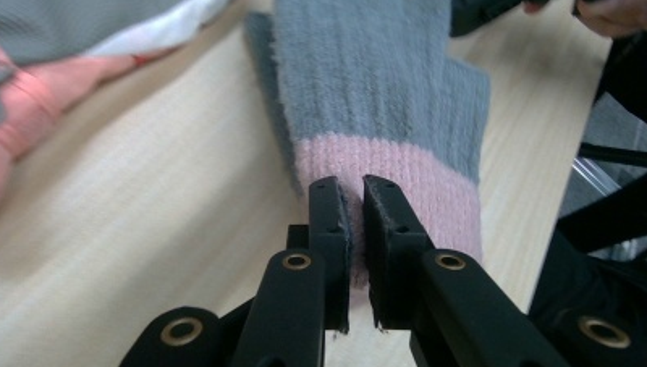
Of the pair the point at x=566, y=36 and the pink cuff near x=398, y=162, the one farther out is the point at x=566, y=36.
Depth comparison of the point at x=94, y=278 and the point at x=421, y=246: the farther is the point at x=94, y=278.
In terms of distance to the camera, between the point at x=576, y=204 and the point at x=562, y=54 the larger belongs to the point at x=576, y=204.
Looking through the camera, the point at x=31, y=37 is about 112 millimeters away.
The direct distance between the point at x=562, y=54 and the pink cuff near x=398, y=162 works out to 245 millimeters.
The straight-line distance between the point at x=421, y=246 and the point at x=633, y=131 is 1652 millimeters.
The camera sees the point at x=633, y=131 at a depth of 1283 millimeters.
